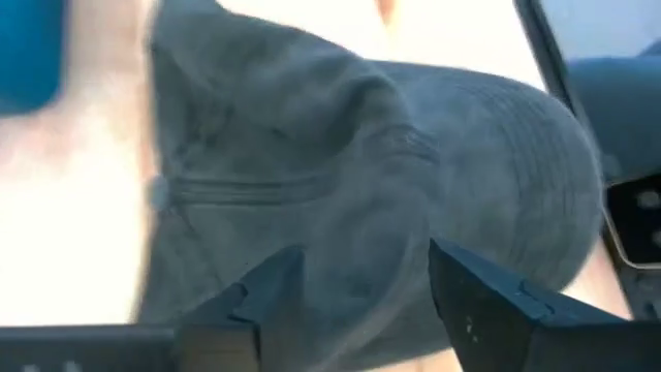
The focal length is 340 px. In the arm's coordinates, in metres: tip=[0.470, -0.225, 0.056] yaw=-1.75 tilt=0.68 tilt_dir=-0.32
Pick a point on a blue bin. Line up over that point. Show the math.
Blue bin: pixel (33, 22)
Spot straight below the gripper: (364, 247)
Offset right in the image ~ -0.150 m
Offset up in the image ~ 0.108 m
Image right, in the arm's axes = (cos(yaw), sin(yaw)) = (cos(-1.75), sin(-1.75)) = (-0.178, -0.984)
Image up, in the arm's axes = (-sin(yaw), cos(yaw)) = (0.984, -0.178)
Move = offset right * image right + offset up * image up = -0.150 * (-0.178, -0.984) + 0.108 * (0.984, -0.178) = (0.133, 0.128) m
New position = tip + move = (0.470, -0.225) + (0.133, 0.128) = (0.603, -0.097) m
Length of the move = sqrt(0.133**2 + 0.128**2) = 0.185 m
Lined up to begin with (within 0.02 m)? 0.185 >= 0.02, so no
